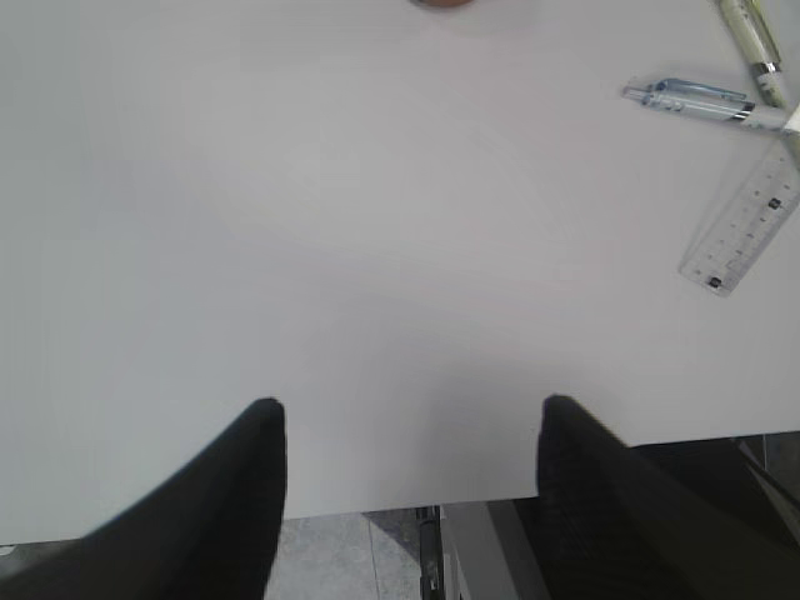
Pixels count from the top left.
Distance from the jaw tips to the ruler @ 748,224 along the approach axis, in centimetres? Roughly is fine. That'd be 22 cm.
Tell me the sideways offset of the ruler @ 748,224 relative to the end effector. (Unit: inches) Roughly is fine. That's 7 in right.
